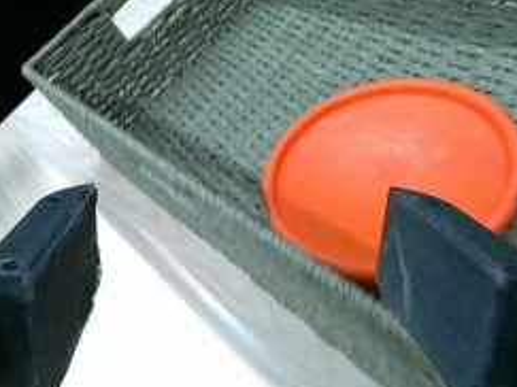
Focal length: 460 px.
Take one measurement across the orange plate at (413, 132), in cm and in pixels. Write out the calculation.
Physical span ~ 14.5 cm
Edges: (272, 220), (515, 124)
Apparent span = sqrt((515 - 272)**2 + (220 - 124)**2) = 261 px
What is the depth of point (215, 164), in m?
0.374
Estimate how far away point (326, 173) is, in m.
0.302
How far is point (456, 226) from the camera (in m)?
0.079
